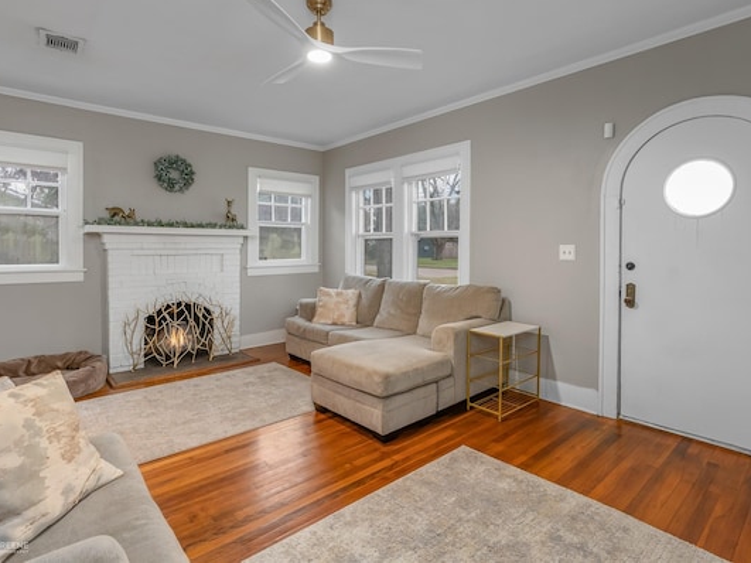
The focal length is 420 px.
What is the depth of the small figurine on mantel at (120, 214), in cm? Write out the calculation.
Opposite edges: (106, 212), (136, 215)
Real size ~ 31.4 cm
Size in the image = sqrt((136 - 106)**2 + (215 - 212)**2) = 30 px
Depth = focal length * real size / size in the image = 420 * 31.4 / 30 = 439.6 cm
